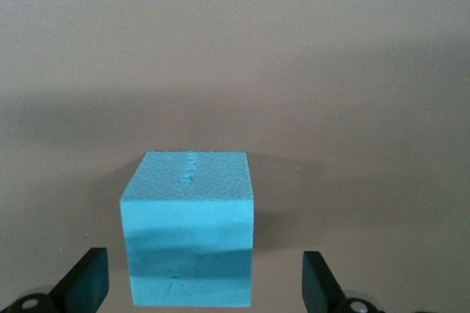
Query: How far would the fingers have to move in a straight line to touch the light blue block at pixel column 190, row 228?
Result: 3.4 centimeters
